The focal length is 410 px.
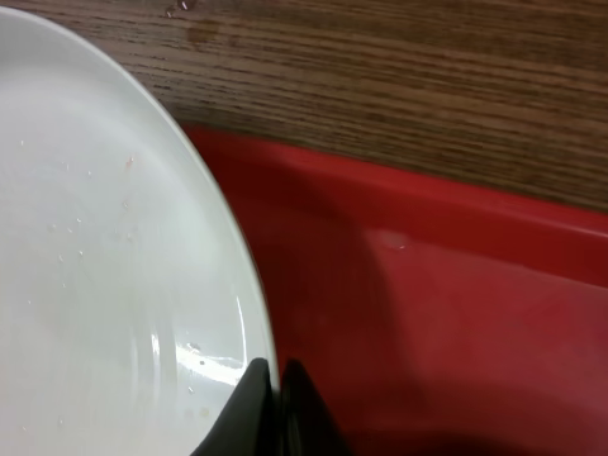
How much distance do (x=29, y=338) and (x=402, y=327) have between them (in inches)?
4.40

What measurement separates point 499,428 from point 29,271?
14.0cm

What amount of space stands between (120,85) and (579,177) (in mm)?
123

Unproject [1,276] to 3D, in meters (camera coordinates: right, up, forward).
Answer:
(-0.095, -0.015, 0.123)

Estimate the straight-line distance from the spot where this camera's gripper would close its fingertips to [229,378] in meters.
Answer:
0.016

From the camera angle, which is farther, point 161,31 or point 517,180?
point 161,31

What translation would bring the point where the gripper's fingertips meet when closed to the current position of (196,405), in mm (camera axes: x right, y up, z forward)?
(-22, -13, 13)

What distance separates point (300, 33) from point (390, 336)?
93 mm

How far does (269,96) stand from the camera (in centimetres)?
12.6

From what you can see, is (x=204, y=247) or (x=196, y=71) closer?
(x=204, y=247)

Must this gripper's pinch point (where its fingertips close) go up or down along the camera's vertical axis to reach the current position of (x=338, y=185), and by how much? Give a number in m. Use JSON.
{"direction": "up", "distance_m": 0.045}

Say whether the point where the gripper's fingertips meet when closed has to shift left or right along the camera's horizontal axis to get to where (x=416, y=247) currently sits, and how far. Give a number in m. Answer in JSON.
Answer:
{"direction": "right", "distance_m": 0.037}

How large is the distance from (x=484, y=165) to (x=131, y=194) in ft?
0.318

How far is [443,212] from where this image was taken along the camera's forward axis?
0.336 feet

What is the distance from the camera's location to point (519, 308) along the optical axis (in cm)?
10.9

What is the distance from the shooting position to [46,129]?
0.379ft

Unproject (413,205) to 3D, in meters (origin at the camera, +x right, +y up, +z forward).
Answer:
(0.027, 0.005, 0.104)

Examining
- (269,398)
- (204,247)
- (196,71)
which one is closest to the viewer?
(269,398)

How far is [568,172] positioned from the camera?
11.1 cm

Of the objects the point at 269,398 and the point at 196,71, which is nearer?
the point at 269,398

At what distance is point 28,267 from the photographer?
4.73 inches

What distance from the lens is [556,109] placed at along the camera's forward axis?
0.367 feet

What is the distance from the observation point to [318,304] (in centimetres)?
11.8

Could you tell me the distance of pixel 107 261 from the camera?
11.3 centimetres

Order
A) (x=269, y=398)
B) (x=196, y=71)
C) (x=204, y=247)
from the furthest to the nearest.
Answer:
(x=196, y=71), (x=204, y=247), (x=269, y=398)

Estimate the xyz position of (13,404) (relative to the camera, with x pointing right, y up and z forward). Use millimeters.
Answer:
(-91, -56, 122)

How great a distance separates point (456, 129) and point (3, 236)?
140mm
